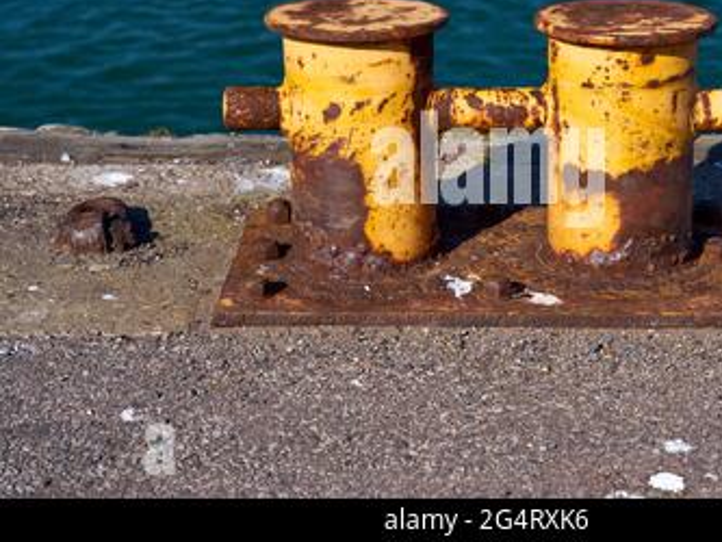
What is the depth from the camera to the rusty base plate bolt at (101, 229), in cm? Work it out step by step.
Opposite edges: (56, 234), (136, 234)
Physical size across the view ~ 28.8 cm
Size in the image = 136 - 56 = 80 px
Focal length ~ 1640 px
Distance = focal length * physical size / size in the image = 1640 * 28.8 / 80 = 590.4 cm
